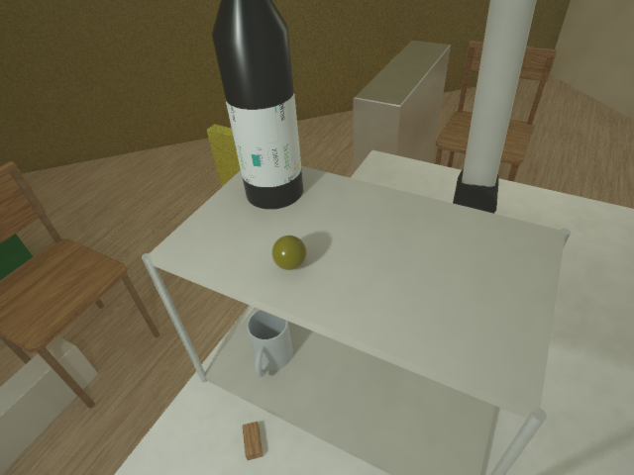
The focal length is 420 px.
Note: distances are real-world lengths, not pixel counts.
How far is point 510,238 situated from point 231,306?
1.722 metres

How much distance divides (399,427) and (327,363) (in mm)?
165

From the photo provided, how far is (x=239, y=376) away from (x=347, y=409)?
7.95 inches

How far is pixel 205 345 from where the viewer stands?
1932mm

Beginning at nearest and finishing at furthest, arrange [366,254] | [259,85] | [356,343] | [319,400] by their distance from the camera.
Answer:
[356,343]
[259,85]
[366,254]
[319,400]

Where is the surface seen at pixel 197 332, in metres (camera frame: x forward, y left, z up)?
(1.986, 0.561, -0.449)

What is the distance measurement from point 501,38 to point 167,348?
71.03 inches

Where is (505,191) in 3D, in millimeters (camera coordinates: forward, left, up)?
(1134, -506, 124)

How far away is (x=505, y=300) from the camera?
473 mm

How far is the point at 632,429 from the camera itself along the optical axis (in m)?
0.673

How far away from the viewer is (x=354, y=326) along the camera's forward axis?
1.506ft

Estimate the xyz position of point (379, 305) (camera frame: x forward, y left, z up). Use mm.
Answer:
(477, -71, -77)

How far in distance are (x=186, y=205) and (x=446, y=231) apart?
2382 millimetres

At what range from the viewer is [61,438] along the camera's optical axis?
1657 mm

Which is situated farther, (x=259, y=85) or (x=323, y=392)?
(x=323, y=392)

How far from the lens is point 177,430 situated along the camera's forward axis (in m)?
0.712

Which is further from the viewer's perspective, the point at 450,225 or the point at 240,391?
the point at 240,391

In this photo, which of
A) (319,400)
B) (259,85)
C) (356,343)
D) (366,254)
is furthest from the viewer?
(319,400)

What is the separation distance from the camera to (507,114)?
2.364 feet

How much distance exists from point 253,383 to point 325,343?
0.495 ft

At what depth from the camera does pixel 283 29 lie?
474mm

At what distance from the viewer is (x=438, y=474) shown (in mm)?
628

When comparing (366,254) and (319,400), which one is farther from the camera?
(319,400)
